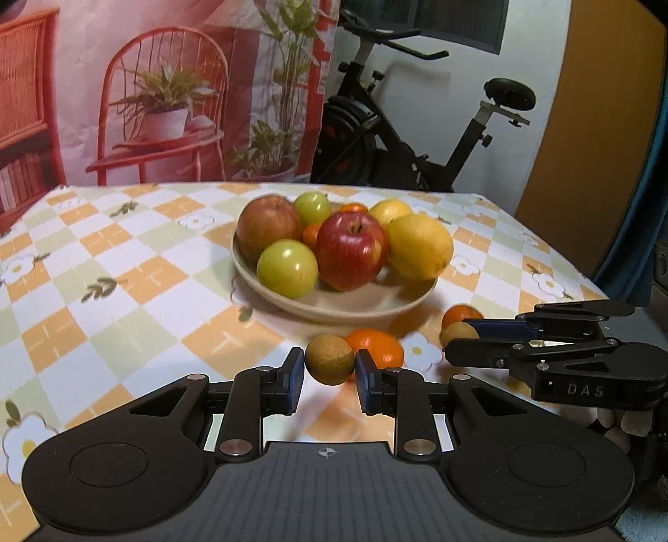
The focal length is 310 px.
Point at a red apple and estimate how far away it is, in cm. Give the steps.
Location: (351, 245)
Opposite edges: (350, 212), (353, 288)
Span in pixels = sqrt((353 - 350)^2 + (288 - 212)^2) = 76 px
True span ≈ 6.3 cm
Depth = focal length * true span / span in pixels = 310 * 6.3 / 76 = 25.7 cm
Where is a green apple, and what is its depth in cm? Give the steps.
Location: (286, 266)
Opposite edges: (261, 255), (316, 280)
Span in pixels = sqrt((316 - 261)^2 + (280 - 255)^2) = 60 px
True span ≈ 4.6 cm
Depth = focal length * true span / span in pixels = 310 * 4.6 / 60 = 23.8 cm
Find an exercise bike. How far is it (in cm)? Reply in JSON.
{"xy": [349, 156], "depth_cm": 132.8}
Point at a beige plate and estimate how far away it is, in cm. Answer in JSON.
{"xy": [388, 296], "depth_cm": 27.6}
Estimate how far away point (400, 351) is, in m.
0.195
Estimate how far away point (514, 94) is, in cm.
77.1
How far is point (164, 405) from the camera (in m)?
0.080
